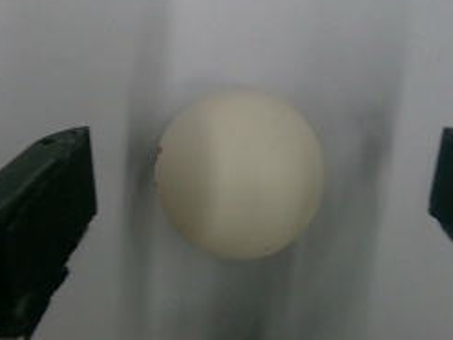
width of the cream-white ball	3.9 centimetres
